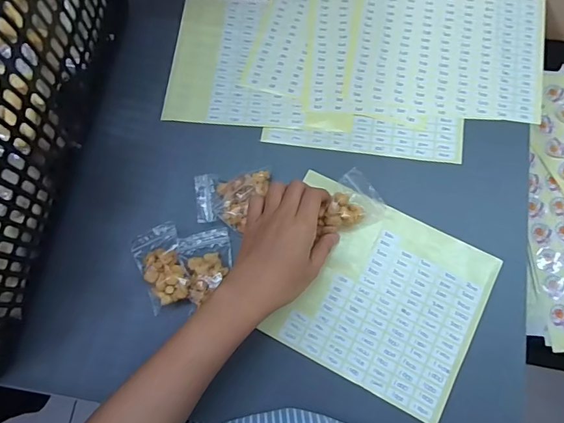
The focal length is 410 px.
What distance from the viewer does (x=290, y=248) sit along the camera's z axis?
0.34 m

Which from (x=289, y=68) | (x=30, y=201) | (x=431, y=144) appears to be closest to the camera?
(x=30, y=201)

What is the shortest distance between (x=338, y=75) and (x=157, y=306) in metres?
0.30

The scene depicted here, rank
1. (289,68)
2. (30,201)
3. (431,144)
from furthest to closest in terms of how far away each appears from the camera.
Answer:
(289,68)
(431,144)
(30,201)

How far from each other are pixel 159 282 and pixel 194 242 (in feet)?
0.16

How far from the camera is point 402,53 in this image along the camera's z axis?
448 millimetres

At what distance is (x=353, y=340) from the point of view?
0.38 meters

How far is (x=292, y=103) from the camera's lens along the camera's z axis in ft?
1.47

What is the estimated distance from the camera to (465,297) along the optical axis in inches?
14.68

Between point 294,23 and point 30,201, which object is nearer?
point 30,201

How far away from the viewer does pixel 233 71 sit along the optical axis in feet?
1.54

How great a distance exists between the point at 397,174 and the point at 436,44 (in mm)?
159

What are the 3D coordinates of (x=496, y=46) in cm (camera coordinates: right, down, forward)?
(23.7, -18.3, 43.7)

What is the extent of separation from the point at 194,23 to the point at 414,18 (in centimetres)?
25.6

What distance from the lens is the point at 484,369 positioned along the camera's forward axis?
357 millimetres

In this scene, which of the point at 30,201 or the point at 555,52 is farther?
the point at 555,52

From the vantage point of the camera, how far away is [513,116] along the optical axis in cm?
41.3

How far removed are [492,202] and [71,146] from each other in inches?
16.66

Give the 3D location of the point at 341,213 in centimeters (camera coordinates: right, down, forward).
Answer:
(5.7, 0.2, 38.7)

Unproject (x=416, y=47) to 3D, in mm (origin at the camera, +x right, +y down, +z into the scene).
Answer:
(151, -184, 448)

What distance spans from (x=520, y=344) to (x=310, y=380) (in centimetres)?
19.4

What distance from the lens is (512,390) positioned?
0.35m

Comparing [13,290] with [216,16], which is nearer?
[13,290]
